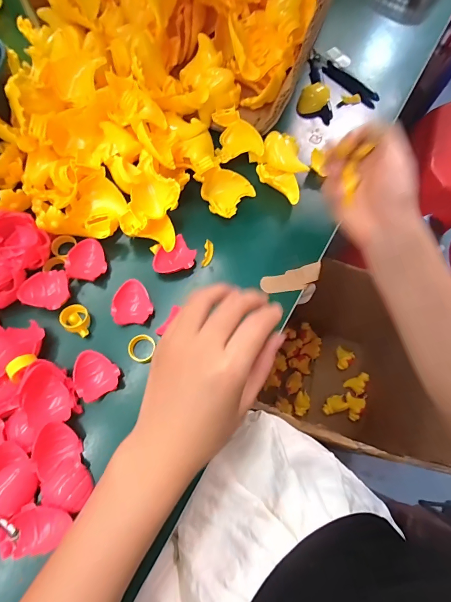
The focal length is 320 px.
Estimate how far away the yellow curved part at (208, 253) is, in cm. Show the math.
Edges: (209, 240), (204, 267)
Actual size ≈ 3.0 cm
Size in the image = sqrt((209 - 204)^2 + (267 - 240)^2) = 27 px
Depth = focal length * actual size / size in the image = 320 * 3.0 / 27 = 35.6 cm
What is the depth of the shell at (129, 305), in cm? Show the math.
Edges: (132, 279), (132, 324)
Actual size ≈ 4.6 cm
Size in the image = 324 - 279 = 45 px
Depth = focal length * actual size / size in the image = 320 * 4.6 / 45 = 32.7 cm
